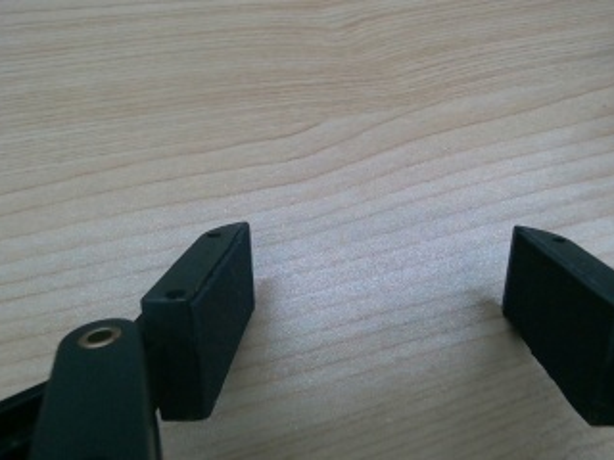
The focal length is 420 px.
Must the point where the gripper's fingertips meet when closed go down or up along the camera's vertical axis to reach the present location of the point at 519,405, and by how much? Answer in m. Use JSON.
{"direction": "down", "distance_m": 0.034}

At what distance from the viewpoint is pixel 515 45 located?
15.3cm

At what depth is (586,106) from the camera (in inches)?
5.36

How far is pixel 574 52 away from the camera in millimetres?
149

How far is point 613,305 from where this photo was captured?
5.9 centimetres

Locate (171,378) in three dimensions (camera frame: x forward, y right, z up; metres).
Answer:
(0.068, -0.021, -0.024)

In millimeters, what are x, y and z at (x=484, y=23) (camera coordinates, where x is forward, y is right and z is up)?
(160, 71, 82)

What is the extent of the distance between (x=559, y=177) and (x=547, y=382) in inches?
2.49

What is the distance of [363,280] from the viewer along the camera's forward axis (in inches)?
4.35

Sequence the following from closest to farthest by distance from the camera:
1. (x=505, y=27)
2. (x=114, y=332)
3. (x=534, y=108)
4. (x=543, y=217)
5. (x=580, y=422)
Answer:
(x=114, y=332) < (x=580, y=422) < (x=543, y=217) < (x=534, y=108) < (x=505, y=27)

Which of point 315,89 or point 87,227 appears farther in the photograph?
point 315,89

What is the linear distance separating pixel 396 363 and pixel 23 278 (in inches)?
3.96

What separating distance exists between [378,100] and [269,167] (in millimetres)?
46

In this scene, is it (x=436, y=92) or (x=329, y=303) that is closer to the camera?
(x=329, y=303)

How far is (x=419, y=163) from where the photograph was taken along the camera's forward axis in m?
0.128

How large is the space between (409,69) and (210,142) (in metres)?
0.076

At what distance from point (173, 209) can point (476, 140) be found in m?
0.097

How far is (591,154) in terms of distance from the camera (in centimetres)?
12.6

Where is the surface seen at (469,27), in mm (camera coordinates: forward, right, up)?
(159, 64, 80)

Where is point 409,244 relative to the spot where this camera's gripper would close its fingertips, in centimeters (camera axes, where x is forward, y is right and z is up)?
(0.3, 1.0, 0.4)

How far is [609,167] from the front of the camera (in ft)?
0.405

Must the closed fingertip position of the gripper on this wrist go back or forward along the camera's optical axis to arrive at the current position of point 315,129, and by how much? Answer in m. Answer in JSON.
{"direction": "forward", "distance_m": 0.025}

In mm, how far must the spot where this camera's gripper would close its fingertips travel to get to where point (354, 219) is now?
14

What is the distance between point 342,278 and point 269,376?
0.101 feet

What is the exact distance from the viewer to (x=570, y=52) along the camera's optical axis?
0.149 m

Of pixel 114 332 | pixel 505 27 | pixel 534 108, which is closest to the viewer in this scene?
pixel 114 332
